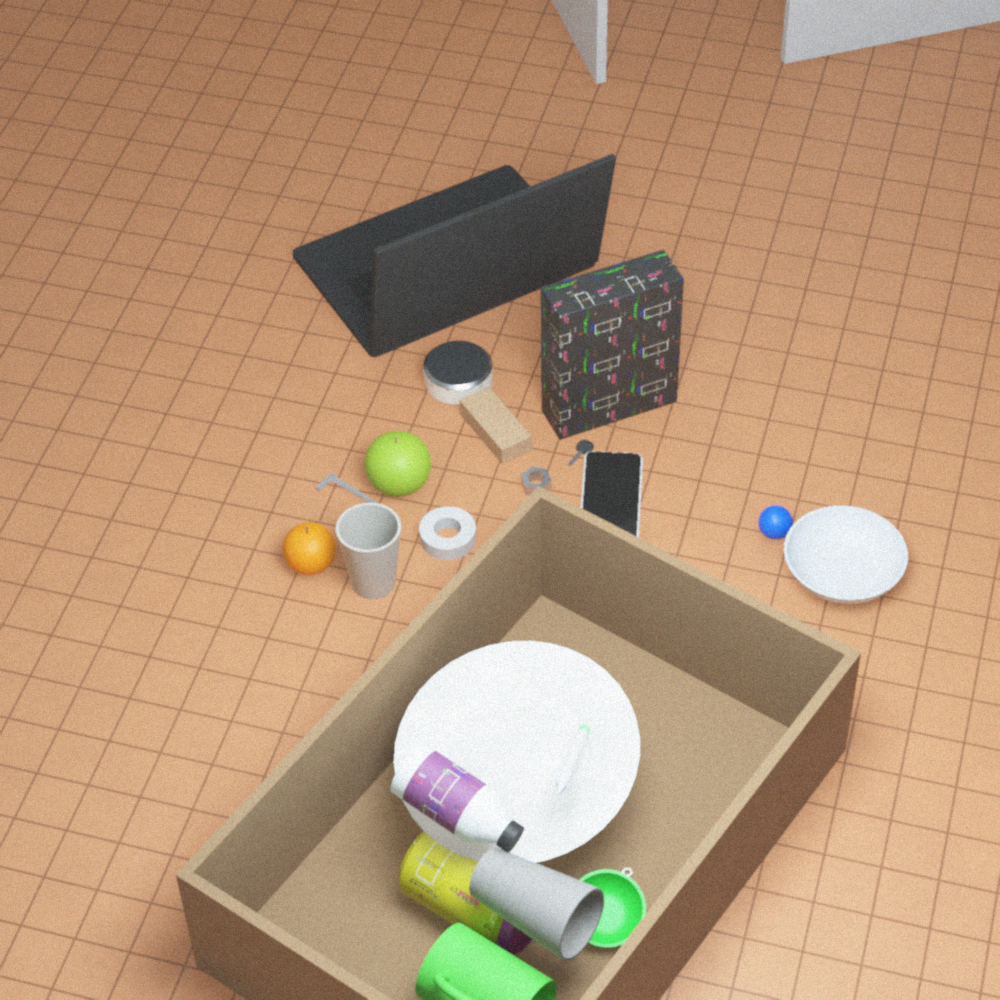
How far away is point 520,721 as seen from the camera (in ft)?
7.836

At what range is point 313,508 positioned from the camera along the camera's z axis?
2.725m

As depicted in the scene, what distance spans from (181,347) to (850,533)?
0.869 meters

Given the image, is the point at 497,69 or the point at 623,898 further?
the point at 497,69

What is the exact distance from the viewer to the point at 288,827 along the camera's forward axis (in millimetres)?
2332

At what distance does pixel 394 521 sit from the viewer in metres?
2.593

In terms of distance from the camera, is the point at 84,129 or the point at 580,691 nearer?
the point at 580,691

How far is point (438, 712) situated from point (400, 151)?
3.365 feet

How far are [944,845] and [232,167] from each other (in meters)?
1.366

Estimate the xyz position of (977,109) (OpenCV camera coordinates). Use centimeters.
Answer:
(65.6, -53.7, 318.9)

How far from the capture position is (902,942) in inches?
91.58

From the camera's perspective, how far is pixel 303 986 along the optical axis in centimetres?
218.1

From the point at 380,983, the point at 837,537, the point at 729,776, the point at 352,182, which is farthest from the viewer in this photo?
the point at 352,182

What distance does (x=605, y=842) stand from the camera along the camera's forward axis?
2.407 m

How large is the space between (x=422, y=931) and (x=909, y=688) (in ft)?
1.988

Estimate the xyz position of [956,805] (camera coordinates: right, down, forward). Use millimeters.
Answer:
(479, 321, 2434)

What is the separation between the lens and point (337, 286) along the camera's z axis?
9.708 feet

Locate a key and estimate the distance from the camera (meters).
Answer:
[581,450], 2.775 meters
